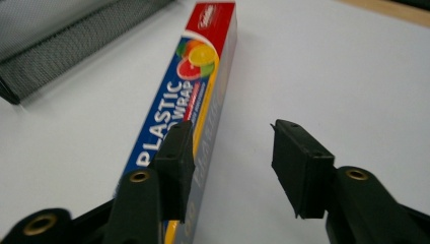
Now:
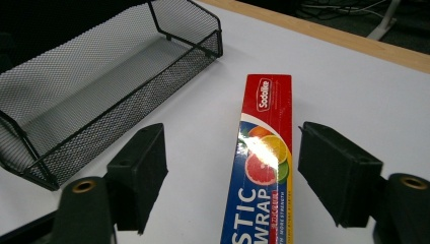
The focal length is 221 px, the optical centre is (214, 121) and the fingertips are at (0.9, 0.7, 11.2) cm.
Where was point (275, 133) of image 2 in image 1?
[209, 43]
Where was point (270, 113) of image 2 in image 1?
[208, 30]
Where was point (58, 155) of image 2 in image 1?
[13, 68]
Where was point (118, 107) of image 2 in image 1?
[76, 27]
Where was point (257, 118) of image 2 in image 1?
[196, 33]
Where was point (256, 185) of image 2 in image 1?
[182, 79]
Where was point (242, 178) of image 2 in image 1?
[173, 74]
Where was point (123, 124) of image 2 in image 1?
[81, 49]
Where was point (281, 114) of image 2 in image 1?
[218, 30]
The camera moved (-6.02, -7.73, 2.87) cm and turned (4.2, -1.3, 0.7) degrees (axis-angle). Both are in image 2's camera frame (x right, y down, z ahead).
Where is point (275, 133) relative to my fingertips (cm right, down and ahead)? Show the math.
Same point in image 1: (209, 43)
Lens distortion: small
With the camera's turn undone = (209, 43) rotated by (-4.2, 1.3, -0.7) degrees = (213, 61)
Parallax in y = 61 - 133 = -72 px
Pixels from centre = 61 - 121 = -60 px
Depth = (focal length * move down - pixels from centre * move ahead) / parallax = (221 * (-7.73) - (-60) * 2.87) / (-72) = (-1708.33 - (-172.2)) / (-72) = -1536.13 / (-72) = 21.3 cm
Right of the camera = (x - centre x) * depth / focal length = (275 - 214) * 21.3 / 221 = 5.9 cm
Down from the camera = (y - centre y) * depth / focal length = (133 - 121) * 21.3 / 221 = 1.2 cm
From the fingertips = (right, down, depth) - fingertips = (5.9, 1.2, 21.3) - (0.9, 0.7, 11.2) = (5.0, 0.5, 10.1) cm
Would the fingertips close on that exact spot? no
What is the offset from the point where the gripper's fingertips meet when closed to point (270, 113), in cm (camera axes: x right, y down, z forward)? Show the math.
Same point in image 1: (208, 30)
Lens distortion: small
With the camera's turn undone = (208, 30) rotated by (-4.2, 1.3, -0.7) degrees = (212, 49)
Parallax in y = 49 - 113 = -64 px
Pixels from centre = 49 - 121 = -72 px
Depth = (focal length * move down - pixels from centre * move ahead) / parallax = (221 * (-7.73) - (-72) * 2.87) / (-64) = (-1708.33 - (-206.64)) / (-64) = -1501.69 / (-64) = 23.5 cm
Right of the camera = (x - centre x) * depth / focal length = (270 - 214) * 23.5 / 221 = 6.0 cm
Down from the camera = (y - centre y) * depth / focal length = (113 - 121) * 23.5 / 221 = -0.9 cm
From the fingertips = (right, down, depth) - fingertips = (6.0, -0.9, 23.5) - (0.9, 0.7, 11.2) = (5.1, -1.6, 12.3) cm
Would the fingertips close on that exact spot? no
